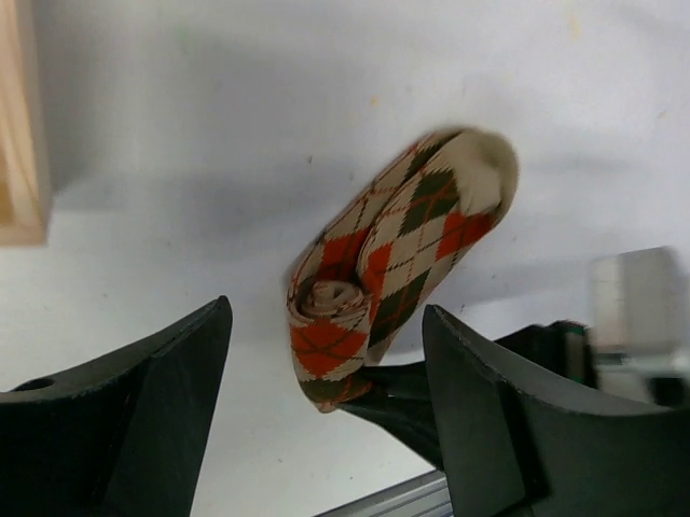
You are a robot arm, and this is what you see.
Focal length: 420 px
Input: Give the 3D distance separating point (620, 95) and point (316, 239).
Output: Around 24.6 cm.
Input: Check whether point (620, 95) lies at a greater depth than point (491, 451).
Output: Yes.
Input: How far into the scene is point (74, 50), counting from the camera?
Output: Around 14.6 cm.
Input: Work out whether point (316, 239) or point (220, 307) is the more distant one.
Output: Point (316, 239).
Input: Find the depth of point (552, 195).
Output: Around 30.6 cm.
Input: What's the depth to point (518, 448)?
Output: Around 6.9 cm.
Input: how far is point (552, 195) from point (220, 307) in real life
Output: Around 26.4 cm.
